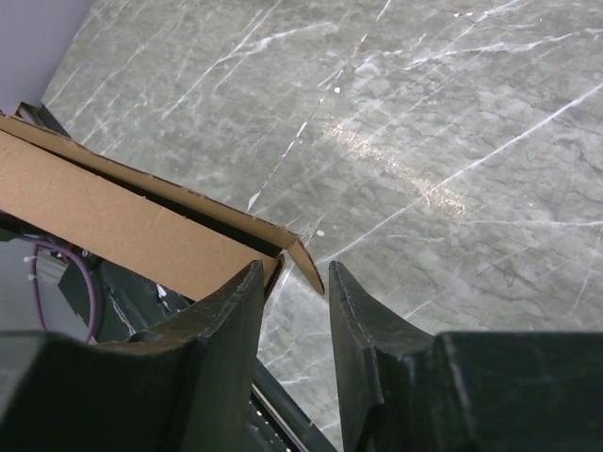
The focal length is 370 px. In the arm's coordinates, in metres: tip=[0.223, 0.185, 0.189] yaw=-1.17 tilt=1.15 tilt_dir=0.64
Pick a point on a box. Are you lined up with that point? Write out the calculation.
Box: pixel (155, 228)
Spot straight below the gripper: (405, 287)
Gap right in the image ≈ -0.048 m
Gap up in the image ≈ 0.016 m
Image right, in the arm's axes = (cos(yaw), sin(yaw)) = (cos(-1.17), sin(-1.17)) = (0.390, -0.921)
Image up, in the arm's axes = (-sin(yaw), cos(yaw)) = (0.921, 0.390)
Move = gap right × image right + gap up × image up = -0.048 × (0.390, -0.921) + 0.016 × (0.921, 0.390) = (-0.004, 0.050) m
New position = tip + move = (0.223, 0.185) + (-0.004, 0.050) = (0.219, 0.235) m
Distance to move = √((-0.004)² + 0.050²) = 0.050 m
Lined up (within 0.02 m)? 0.050 ≥ 0.02, so no
